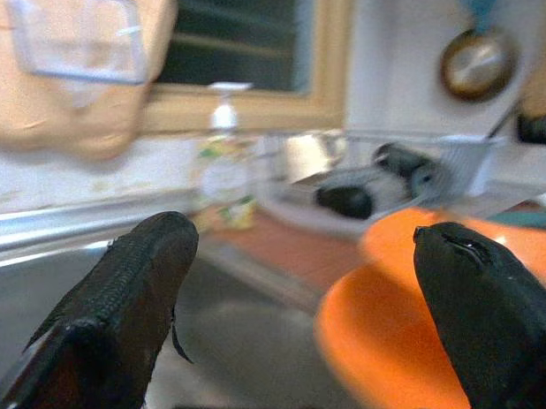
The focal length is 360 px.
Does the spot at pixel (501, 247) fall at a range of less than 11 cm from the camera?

yes

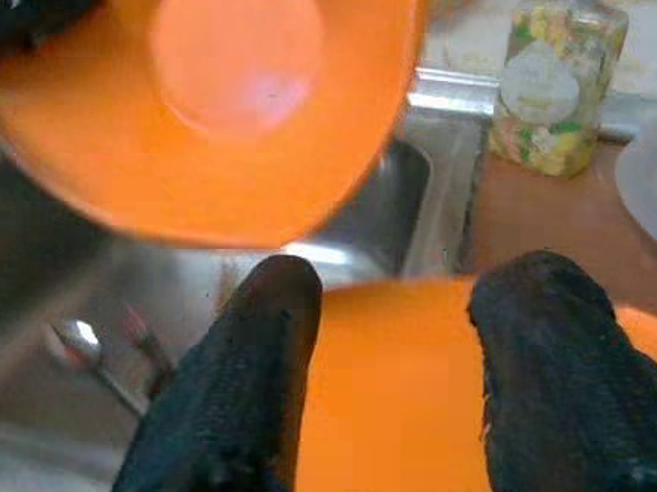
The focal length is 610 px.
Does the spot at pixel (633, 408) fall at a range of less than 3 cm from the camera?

no

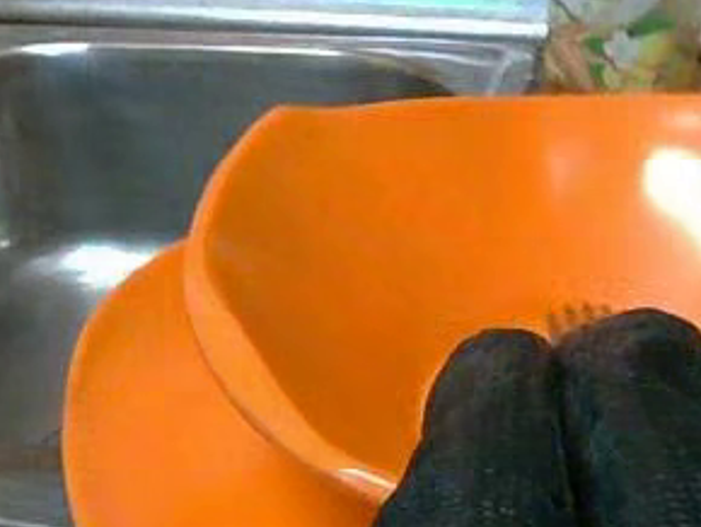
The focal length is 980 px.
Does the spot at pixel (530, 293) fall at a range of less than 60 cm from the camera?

yes

